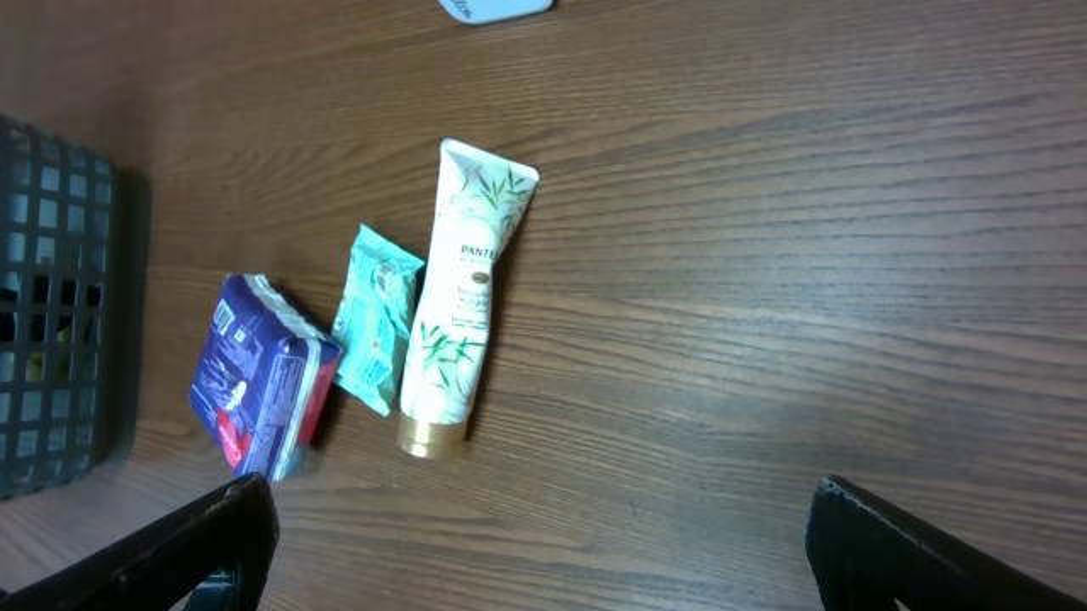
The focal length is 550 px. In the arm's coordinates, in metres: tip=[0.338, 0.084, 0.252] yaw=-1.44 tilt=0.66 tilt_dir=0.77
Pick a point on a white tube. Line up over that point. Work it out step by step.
White tube: at (484, 184)
Going straight down, the gripper lands at: (723, 396)
Error right in the picture ≈ -0.144 m
Error up in the picture ≈ 0.136 m
Picture right, in the arm's axes = (cos(yaw), sin(yaw)) = (cos(-1.44), sin(-1.44)) = (0.130, -0.991)
Picture up, in the arm's axes = (-sin(yaw), cos(yaw)) = (0.991, 0.130)
Move = error right × picture right + error up × picture up = -0.144 × (0.130, -0.991) + 0.136 × (0.991, 0.130) = (0.116, 0.160) m
New position = tip + move = (0.338, 0.084) + (0.116, 0.160) = (0.454, 0.244) m
Length of the move = √(0.116² + 0.160²) = 0.198 m
Lined up already (within 0.02 m)? 0.198 ≥ 0.02, so no
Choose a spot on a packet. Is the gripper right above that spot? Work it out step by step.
Packet: at (371, 328)
Going straight down, the gripper lands at: (723, 396)
Error right in the picture ≈ -0.257 m
Error up in the picture ≈ 0.042 m
Picture right, in the arm's axes = (cos(yaw), sin(yaw)) = (cos(-1.44), sin(-1.44)) = (0.130, -0.991)
Picture up, in the arm's axes = (-sin(yaw), cos(yaw)) = (0.991, 0.130)
Move = error right × picture right + error up × picture up = -0.257 × (0.130, -0.991) + 0.042 × (0.991, 0.130) = (0.008, 0.260) m
New position = tip + move = (0.338, 0.084) + (0.008, 0.260) = (0.346, 0.344) m
Length of the move = √(0.008² + 0.260²) = 0.260 m
Lined up (within 0.02 m)? 0.260 ≥ 0.02, so no
